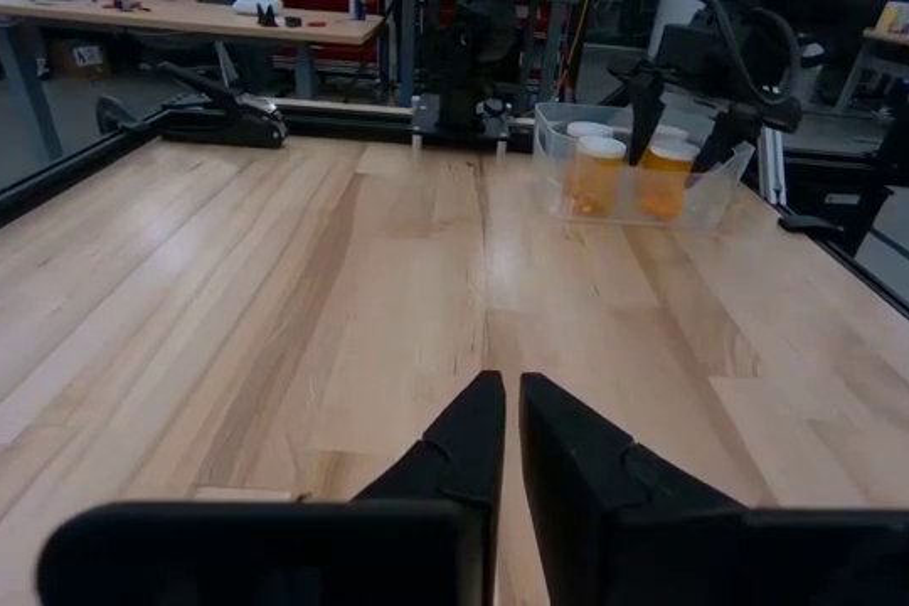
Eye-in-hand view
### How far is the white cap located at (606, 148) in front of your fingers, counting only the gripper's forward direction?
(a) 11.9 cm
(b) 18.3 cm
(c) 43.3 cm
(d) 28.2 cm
(c)

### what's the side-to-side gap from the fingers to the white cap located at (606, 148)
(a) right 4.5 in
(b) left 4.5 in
(a)

